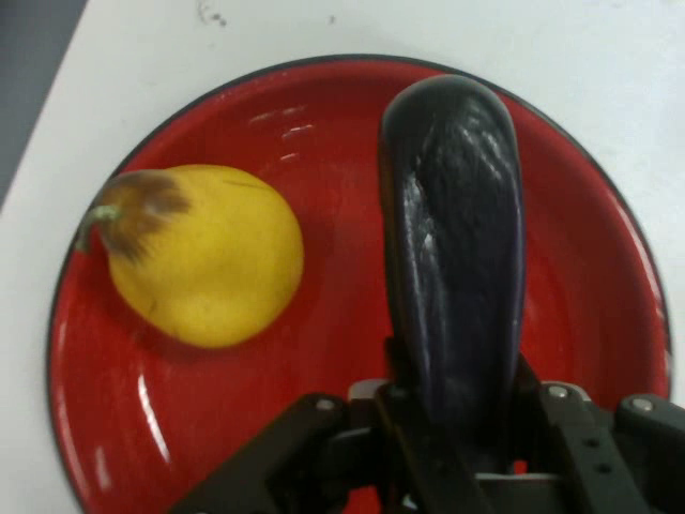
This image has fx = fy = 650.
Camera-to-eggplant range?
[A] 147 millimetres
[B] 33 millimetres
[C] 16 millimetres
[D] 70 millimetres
A
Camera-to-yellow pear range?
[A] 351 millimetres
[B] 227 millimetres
B
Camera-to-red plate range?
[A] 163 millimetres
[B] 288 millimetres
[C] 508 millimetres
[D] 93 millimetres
B
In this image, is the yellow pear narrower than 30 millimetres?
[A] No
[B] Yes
A
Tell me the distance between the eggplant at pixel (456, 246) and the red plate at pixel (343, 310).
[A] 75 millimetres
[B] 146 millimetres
B
